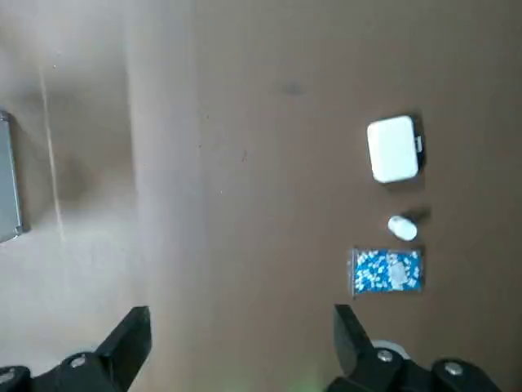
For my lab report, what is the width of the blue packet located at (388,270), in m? 0.085 m.
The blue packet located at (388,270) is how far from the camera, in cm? 61.5 cm.
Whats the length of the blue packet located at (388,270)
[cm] 14.4 cm.
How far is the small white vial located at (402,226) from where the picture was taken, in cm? 56.8 cm.
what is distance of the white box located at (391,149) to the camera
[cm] 55.4 cm.
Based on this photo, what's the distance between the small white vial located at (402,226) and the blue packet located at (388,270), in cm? 10.2 cm.
